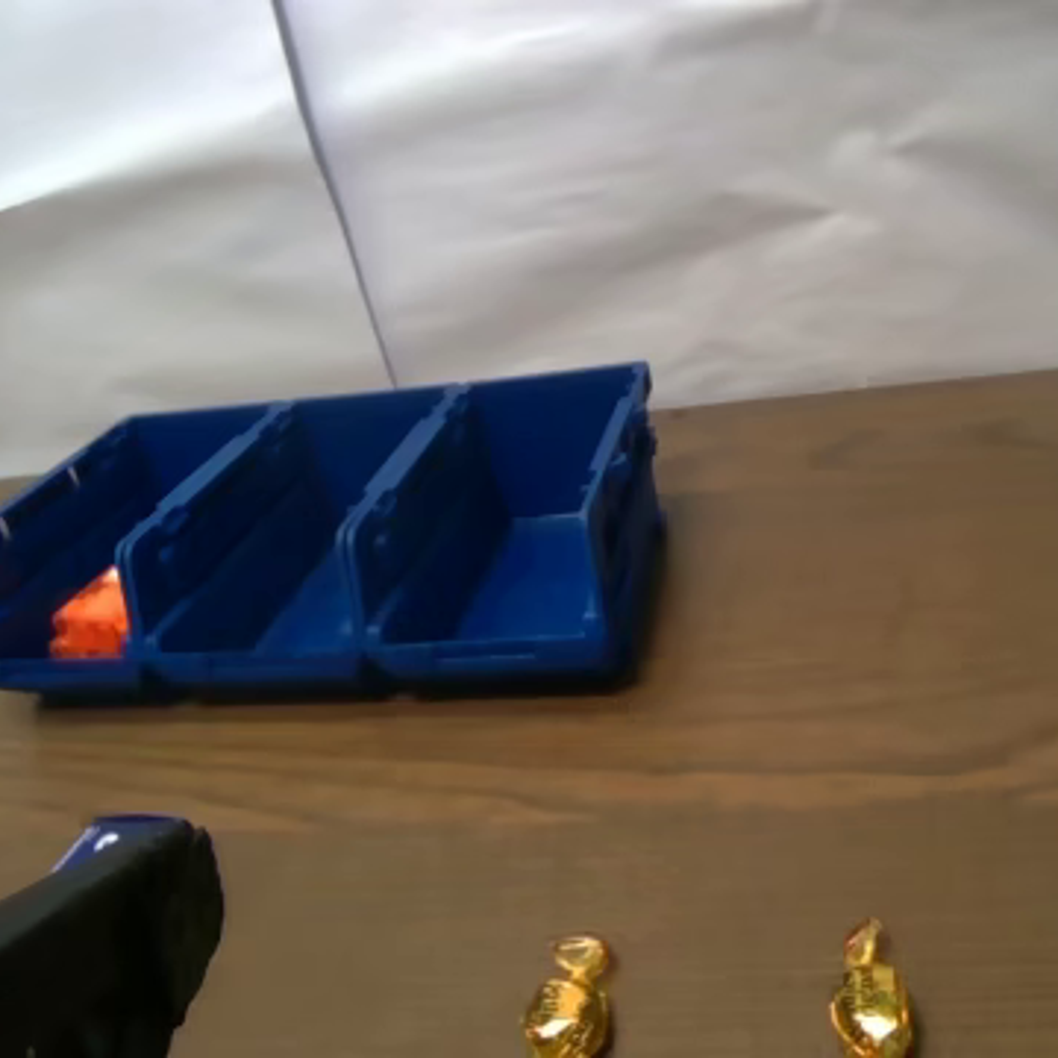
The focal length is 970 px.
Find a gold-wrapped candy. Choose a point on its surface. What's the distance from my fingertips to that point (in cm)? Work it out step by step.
Where the fingertips would meet: pixel (676, 834), depth ≈ 9.9 cm
Gold-wrapped candy: pixel (871, 1012), depth ≈ 24.1 cm
Forward = object depth - fingertip depth = 24.1 - 9.9 = 14.2 cm
Right of the fingertips ≈ 4.9 cm
Down from the fingertips ≈ 8.9 cm
Total distance = √(forward² + right² + down²) = √(14.2² + 4.9² + 8.9²) = 17.5 cm
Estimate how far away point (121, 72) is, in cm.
54.5
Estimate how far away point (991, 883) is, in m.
0.284
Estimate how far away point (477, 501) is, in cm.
47.3
